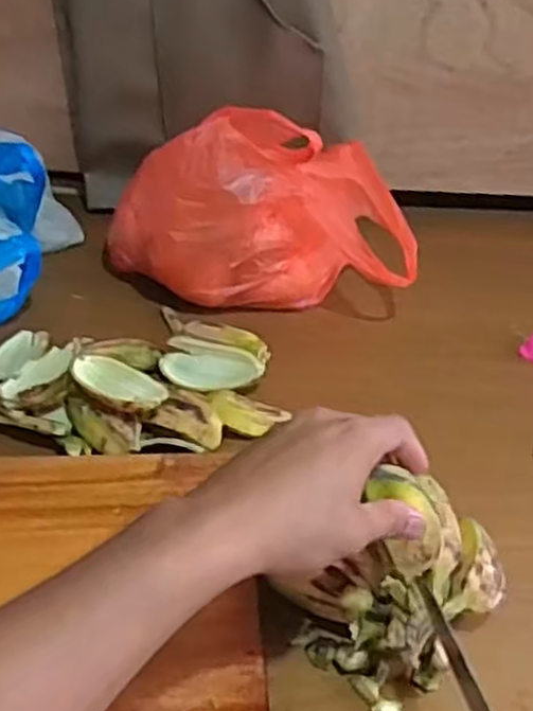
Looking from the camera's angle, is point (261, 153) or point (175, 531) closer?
point (175, 531)

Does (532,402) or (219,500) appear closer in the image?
(219,500)

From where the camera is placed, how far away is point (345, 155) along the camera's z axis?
875 mm

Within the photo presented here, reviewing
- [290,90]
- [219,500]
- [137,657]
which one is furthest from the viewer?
[290,90]

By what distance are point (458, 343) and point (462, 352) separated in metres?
0.016

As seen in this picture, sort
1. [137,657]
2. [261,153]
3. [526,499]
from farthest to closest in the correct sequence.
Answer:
[261,153] → [526,499] → [137,657]

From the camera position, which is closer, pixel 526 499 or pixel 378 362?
pixel 526 499

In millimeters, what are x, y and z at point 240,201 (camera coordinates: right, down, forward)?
(-23, -138, 737)

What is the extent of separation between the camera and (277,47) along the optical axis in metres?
0.873

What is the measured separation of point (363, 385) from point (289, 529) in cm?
38.3

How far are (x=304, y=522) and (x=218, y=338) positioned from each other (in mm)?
385

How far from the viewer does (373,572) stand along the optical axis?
520mm

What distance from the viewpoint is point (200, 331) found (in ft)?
2.501

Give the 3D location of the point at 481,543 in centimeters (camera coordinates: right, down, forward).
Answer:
(15.2, 13.2, 54.9)

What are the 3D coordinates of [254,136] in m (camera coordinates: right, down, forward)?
(-0.009, -0.189, 0.707)

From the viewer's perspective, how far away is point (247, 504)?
1.234ft

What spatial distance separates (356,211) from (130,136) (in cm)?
28.3

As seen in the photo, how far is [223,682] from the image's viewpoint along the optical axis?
475mm

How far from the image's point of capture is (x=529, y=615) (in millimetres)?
555

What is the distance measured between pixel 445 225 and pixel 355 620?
27.12 inches

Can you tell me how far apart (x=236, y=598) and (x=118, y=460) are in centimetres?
16.4

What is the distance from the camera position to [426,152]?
3.276 feet

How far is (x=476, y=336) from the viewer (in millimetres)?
834
